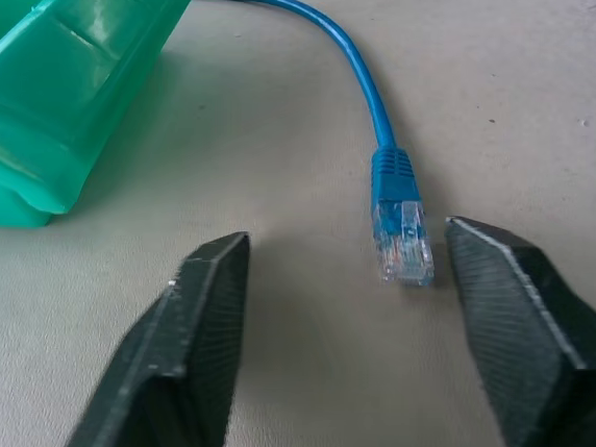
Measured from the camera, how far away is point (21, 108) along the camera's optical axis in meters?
0.09

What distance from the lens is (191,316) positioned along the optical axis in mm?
67

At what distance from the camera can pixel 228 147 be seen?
130 millimetres

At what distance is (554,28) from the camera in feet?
0.51

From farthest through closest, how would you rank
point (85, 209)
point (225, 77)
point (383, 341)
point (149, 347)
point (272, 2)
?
1. point (272, 2)
2. point (225, 77)
3. point (85, 209)
4. point (383, 341)
5. point (149, 347)

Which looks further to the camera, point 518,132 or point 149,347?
point 518,132

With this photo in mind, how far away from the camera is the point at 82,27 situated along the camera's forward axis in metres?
0.10

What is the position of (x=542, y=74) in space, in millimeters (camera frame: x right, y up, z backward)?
(85, 52, -139)

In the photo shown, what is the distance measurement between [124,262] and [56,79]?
0.05 meters

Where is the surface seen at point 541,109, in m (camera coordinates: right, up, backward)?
(0.078, 0.037, -0.128)

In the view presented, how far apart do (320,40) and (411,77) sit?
0.138 feet

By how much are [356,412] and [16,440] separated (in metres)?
0.07

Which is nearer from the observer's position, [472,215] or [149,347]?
[149,347]

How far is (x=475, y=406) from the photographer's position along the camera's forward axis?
0.08 meters

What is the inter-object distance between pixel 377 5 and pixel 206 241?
133 mm

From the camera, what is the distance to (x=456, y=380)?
0.08m

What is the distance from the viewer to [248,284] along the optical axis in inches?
3.98

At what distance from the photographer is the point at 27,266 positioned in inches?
4.32

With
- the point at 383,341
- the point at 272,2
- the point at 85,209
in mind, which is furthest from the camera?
the point at 272,2

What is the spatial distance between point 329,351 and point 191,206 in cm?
5.6

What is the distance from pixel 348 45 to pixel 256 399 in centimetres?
12.6

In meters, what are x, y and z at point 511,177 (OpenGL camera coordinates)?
(0.060, 0.013, -0.112)

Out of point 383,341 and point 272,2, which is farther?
point 272,2
